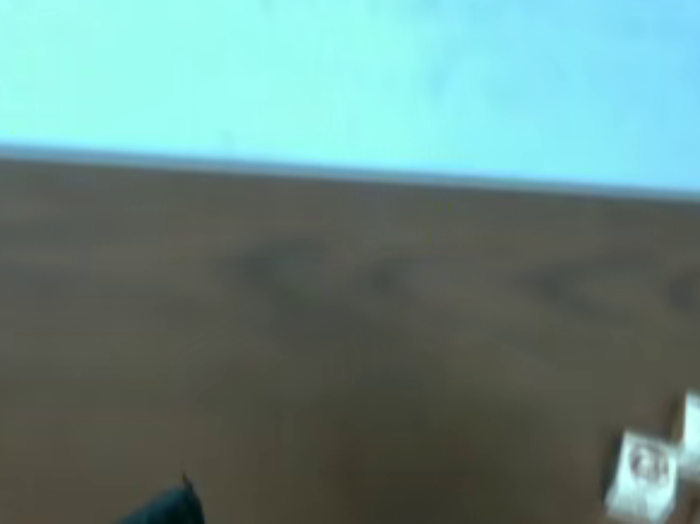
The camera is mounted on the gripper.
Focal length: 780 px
Tell me: point (657, 426) or point (340, 99), which is nearer the camera? Answer in a sentence.
When point (657, 426) and point (340, 99) are compared by distance to the camera, the closer is point (657, 426).
From where this photo was taken, how far away is point (181, 390)? Answer in a sentence.
Relative to the camera, point (181, 390) sits at a depth of 459 mm.
From the viewpoint of this shot, is point (631, 42) under 200 mm away? (yes/no)
no
